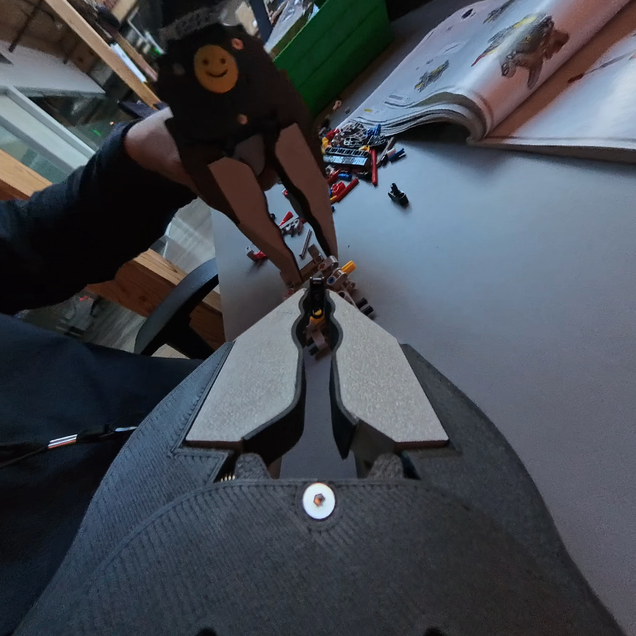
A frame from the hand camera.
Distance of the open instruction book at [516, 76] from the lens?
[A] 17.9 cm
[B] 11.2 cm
A
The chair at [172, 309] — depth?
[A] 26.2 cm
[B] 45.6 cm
B
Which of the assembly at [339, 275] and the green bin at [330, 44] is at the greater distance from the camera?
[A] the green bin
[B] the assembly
A
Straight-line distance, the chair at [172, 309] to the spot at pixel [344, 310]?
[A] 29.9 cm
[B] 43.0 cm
B
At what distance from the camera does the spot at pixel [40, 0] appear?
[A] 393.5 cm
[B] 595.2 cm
A
